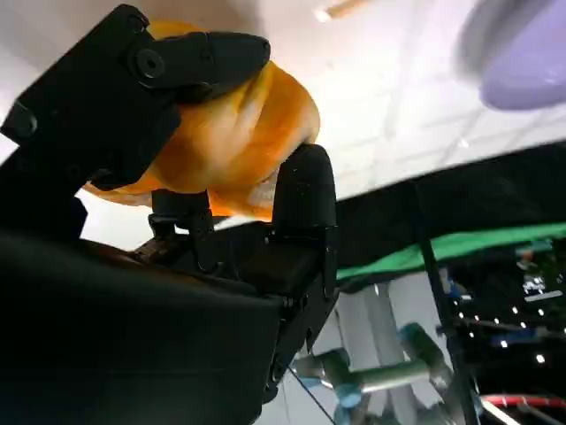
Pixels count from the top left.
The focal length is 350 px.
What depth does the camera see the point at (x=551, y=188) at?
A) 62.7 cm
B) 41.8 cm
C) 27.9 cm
A
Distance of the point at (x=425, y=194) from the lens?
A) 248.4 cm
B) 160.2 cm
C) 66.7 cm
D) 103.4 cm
C
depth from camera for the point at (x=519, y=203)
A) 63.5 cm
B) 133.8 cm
A
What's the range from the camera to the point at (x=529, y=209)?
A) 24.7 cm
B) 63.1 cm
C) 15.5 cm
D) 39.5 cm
B
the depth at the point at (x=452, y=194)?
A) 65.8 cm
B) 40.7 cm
A
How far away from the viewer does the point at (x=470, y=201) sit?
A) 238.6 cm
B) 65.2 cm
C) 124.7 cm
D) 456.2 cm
B
